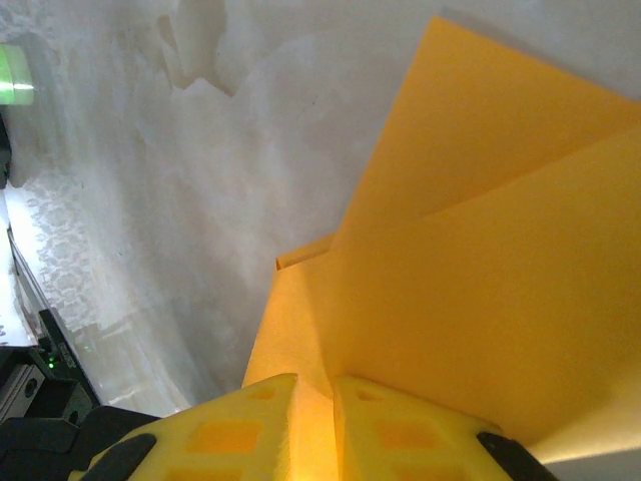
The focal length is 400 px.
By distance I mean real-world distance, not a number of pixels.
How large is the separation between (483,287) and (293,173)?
4.9cm

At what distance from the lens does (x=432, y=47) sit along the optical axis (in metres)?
0.061

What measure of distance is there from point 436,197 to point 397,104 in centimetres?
1.7

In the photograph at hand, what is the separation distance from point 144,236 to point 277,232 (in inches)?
3.81

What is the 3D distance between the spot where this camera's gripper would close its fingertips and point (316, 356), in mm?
9

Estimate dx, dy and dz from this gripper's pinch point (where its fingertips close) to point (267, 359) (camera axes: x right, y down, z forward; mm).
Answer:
(-16, -3, 19)

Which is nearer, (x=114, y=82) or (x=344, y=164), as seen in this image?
(x=344, y=164)

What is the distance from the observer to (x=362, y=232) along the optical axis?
0.256 feet

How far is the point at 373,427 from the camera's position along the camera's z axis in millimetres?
66

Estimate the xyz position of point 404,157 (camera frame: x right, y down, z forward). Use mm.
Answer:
(14, -15, 68)

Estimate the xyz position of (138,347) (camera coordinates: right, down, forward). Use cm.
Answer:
(-10.1, 5.7, 21.7)

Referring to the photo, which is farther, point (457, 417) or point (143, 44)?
point (143, 44)

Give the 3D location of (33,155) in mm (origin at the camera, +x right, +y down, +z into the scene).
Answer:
(-235, -73, 319)

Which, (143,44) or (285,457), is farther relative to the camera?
(143,44)

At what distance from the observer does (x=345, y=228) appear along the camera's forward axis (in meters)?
0.081

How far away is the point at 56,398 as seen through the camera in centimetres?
14.3

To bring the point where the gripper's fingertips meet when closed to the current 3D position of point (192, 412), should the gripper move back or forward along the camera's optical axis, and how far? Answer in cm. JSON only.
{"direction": "back", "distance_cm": 2.2}

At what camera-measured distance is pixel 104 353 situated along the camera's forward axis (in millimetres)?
283

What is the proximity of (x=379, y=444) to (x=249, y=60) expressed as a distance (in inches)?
3.38

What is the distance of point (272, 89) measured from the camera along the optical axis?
0.090 m

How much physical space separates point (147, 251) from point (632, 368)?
17.0cm

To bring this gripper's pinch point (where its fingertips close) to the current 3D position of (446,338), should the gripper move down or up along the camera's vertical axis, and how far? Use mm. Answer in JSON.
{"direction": "up", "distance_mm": 19}

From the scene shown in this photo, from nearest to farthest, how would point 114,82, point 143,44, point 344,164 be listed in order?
1. point 344,164
2. point 143,44
3. point 114,82

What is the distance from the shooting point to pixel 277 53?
86 mm

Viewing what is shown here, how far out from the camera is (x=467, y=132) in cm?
5.9

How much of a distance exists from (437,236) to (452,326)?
0.052 ft

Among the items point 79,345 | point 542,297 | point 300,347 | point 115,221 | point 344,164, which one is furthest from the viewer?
point 79,345
